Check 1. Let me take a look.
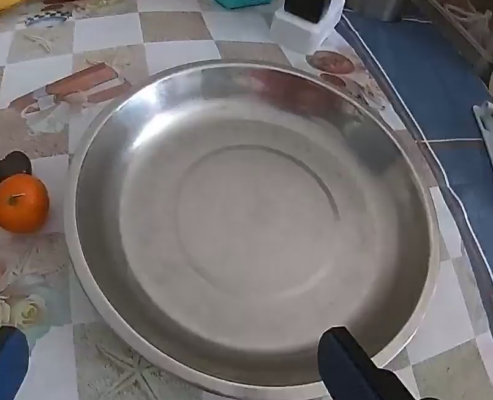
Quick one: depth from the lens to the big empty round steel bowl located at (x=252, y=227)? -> 0.238 m
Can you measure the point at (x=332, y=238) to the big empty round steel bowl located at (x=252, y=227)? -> 0.055 m
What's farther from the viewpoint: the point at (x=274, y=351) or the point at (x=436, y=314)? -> The point at (x=436, y=314)
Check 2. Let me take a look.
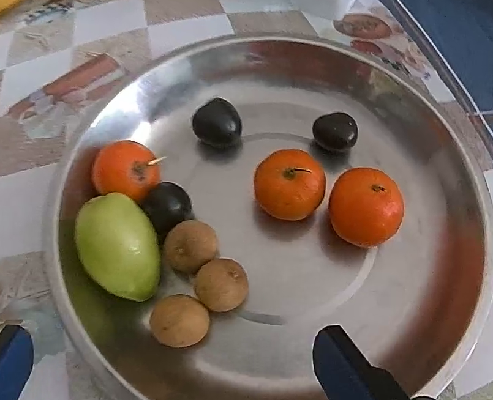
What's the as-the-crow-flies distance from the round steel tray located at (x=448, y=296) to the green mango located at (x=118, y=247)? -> 0.164 m
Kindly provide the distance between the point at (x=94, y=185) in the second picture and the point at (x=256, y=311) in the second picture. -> 0.109 m
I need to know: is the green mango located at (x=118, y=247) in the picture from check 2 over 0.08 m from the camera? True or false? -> True
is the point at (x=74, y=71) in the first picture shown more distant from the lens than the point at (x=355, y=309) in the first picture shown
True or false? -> True
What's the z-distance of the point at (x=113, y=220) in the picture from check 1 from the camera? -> 0.216 m
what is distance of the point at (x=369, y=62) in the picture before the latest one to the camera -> 0.368 m
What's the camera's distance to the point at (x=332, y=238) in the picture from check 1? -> 0.245 m
